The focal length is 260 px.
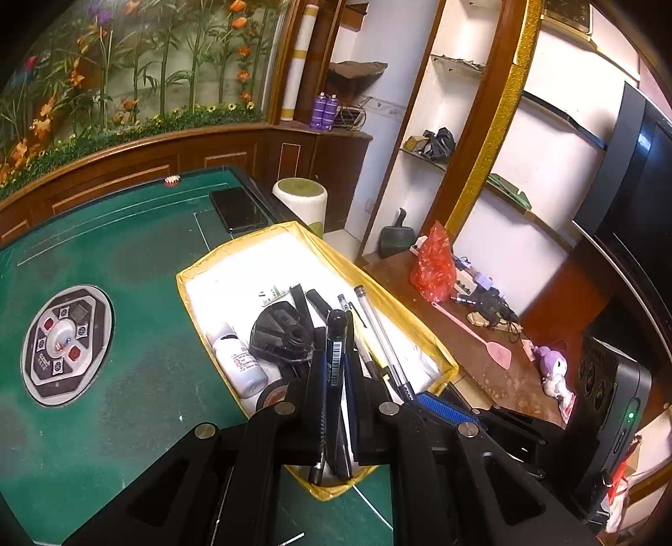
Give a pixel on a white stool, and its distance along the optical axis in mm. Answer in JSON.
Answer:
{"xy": [300, 201], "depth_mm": 1124}

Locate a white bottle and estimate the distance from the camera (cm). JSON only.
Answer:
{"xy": [240, 360], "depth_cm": 22.2}

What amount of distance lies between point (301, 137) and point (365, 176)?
527 millimetres

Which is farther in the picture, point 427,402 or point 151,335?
point 151,335

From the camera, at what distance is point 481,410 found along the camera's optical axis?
0.155 m

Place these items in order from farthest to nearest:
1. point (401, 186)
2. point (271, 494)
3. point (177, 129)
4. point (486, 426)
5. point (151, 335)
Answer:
1. point (401, 186)
2. point (177, 129)
3. point (151, 335)
4. point (486, 426)
5. point (271, 494)

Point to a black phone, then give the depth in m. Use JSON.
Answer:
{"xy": [240, 209], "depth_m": 0.450}

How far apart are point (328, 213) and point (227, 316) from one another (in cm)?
153.0

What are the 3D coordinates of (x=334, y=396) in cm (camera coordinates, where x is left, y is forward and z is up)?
(-0.1, 11.4, -5.0)

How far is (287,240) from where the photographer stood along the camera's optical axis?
35.7 centimetres

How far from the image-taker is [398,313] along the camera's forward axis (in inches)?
11.04

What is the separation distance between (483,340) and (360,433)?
104.6 cm

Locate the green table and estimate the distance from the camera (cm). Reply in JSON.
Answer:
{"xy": [138, 378], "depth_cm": 20.8}

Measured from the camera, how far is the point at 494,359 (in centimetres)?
84.9

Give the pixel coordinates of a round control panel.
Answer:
[67,344]

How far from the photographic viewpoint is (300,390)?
91 millimetres

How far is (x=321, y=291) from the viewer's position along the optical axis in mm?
326

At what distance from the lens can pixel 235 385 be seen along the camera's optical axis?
0.210 meters

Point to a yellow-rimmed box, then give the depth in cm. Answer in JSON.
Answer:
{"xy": [198, 268], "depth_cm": 29.3}

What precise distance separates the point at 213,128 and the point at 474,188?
125.5cm

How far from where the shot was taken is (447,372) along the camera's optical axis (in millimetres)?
239

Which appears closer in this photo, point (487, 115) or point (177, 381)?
point (177, 381)

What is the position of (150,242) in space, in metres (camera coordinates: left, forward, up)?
(0.305, 0.352, 0.080)
